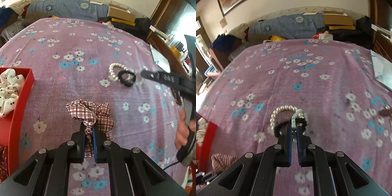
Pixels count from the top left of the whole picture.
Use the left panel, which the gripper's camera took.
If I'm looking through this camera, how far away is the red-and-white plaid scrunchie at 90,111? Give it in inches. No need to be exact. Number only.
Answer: 4
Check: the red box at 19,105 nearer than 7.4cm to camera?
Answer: no
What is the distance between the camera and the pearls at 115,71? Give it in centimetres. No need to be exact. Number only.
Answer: 25
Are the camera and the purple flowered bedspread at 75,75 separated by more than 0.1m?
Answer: yes
